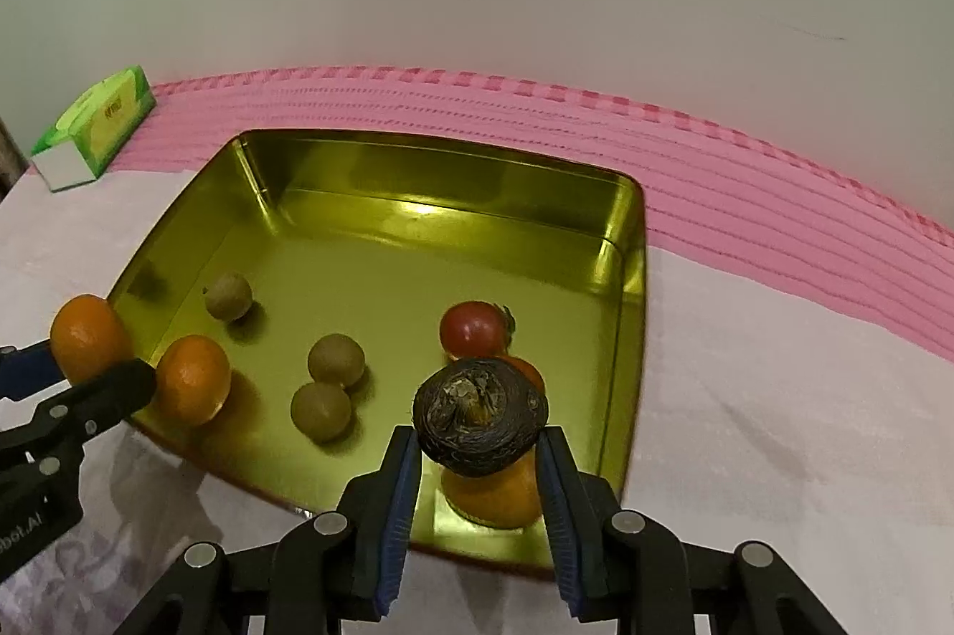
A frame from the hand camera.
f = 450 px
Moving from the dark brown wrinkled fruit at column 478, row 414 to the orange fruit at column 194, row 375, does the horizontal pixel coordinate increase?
no
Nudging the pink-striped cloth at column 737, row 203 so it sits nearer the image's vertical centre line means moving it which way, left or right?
left
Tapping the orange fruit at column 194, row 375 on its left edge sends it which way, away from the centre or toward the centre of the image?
toward the centre
